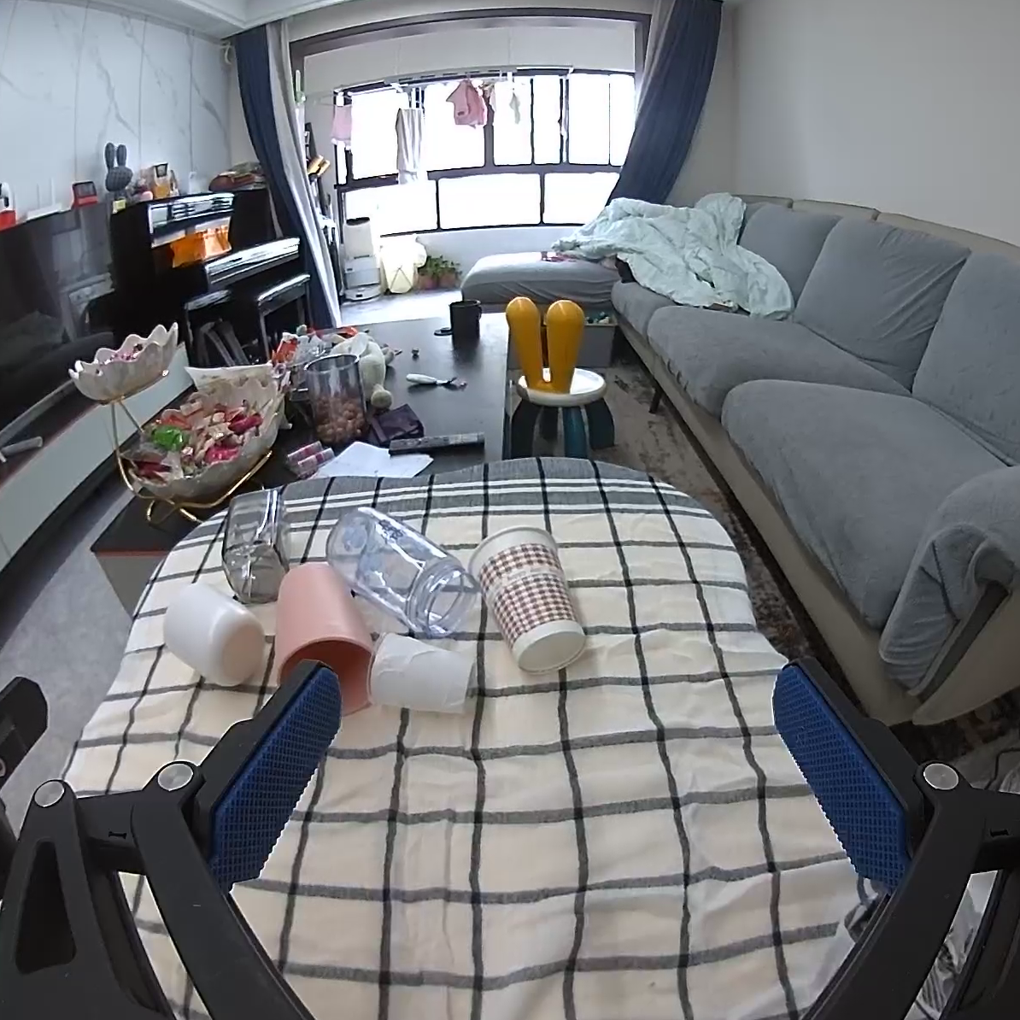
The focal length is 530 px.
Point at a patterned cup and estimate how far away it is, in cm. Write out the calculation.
Location: (518, 572)
Opposite edges: (500, 531), (567, 664)
Apparent size = √((567 - 500)² + (664 - 531)²) = 149 px
Physical size ≈ 11.0 cm
Distance = focal length · physical size / apparent size = 530 · 11.0 / 149 = 39.1 cm
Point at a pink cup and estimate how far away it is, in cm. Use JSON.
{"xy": [319, 622], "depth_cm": 31.6}
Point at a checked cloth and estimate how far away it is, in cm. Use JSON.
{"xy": [603, 850], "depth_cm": 25.9}
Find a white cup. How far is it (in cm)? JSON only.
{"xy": [214, 634], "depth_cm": 31.7}
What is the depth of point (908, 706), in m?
0.583
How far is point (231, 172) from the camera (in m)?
2.351
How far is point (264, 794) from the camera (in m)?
0.069
